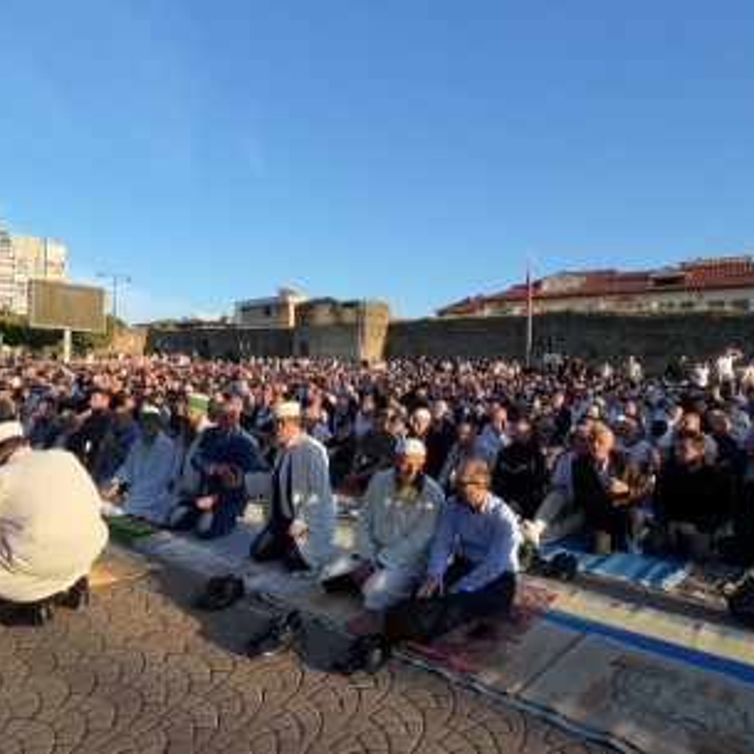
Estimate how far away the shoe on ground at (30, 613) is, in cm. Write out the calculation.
Opposite edges: (2, 614), (54, 613)
Physical size ≈ 34.7 cm
Size in the image = √((54 - 2)² + (614 - 613)²) = 52 px
Focal length ≈ 670 px
Distance from the camera = focal length · physical size / size in the image = 670 · 34.7 / 52 = 447.1 cm
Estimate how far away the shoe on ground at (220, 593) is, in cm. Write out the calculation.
Opposite edges: (199, 593), (245, 593)
Physical size ≈ 33.0 cm
Size in the image = 245 - 199 = 46 px
Distance from the camera = focal length · physical size / size in the image = 670 · 33.0 / 46 = 480.7 cm
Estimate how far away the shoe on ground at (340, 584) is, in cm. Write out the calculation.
Opposite edges: (319, 584), (360, 584)
Physical size ≈ 31.4 cm
Size in the image = 360 - 319 = 41 px
Distance from the camera = focal length · physical size / size in the image = 670 · 31.4 / 41 = 513.1 cm
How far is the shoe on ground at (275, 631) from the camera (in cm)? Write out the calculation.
Opposite edges: (252, 656), (301, 616)
Physical size ≈ 39.1 cm
Size in the image = √((301 - 252)² + (656 - 616)²) = 63 px
Distance from the camera = focal length · physical size / size in the image = 670 · 39.1 / 63 = 415.8 cm
